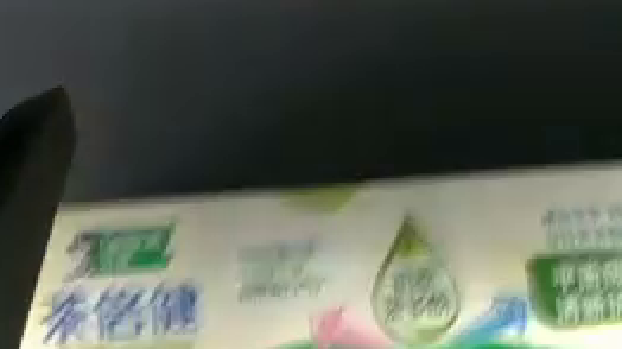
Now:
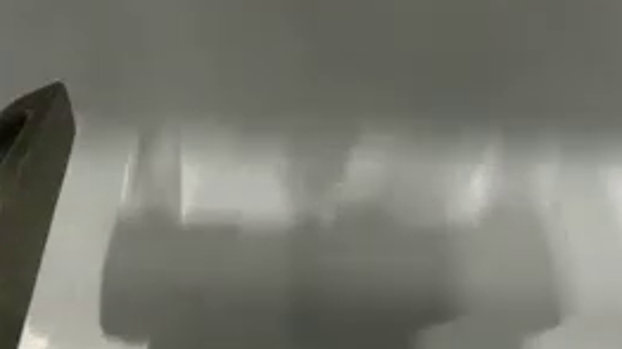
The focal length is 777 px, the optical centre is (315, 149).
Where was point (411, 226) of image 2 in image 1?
hidden
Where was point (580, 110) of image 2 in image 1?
hidden
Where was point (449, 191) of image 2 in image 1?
hidden
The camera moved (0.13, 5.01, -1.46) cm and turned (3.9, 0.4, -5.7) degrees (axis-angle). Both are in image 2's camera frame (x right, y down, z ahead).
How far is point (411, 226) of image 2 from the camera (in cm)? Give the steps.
Match in image 1: hidden, so can't triangulate
Depth by eye: about 20.4 cm
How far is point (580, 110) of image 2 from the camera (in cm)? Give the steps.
Match in image 1: hidden, so can't triangulate
Depth by eye: about 21.9 cm
